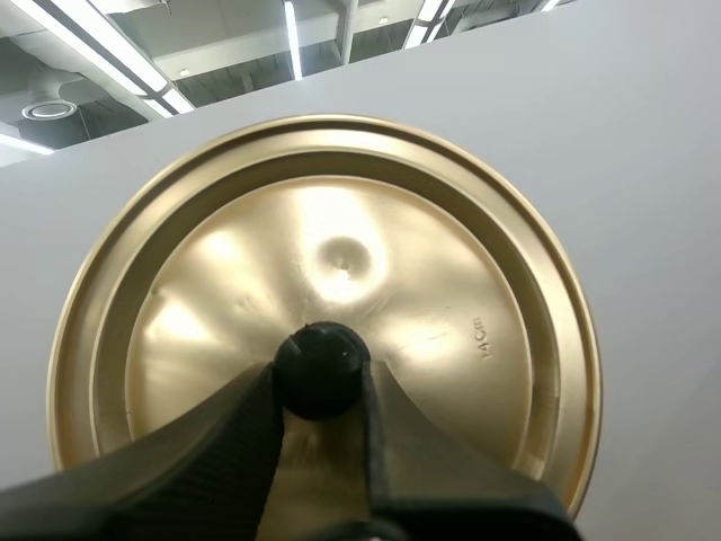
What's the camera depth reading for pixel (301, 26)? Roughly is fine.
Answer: 2852mm
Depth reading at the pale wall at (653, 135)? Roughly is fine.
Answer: 427mm
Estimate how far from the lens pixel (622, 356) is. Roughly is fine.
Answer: 426mm
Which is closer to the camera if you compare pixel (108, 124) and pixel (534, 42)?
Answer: pixel (534, 42)
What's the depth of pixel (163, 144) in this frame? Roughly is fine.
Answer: 412mm
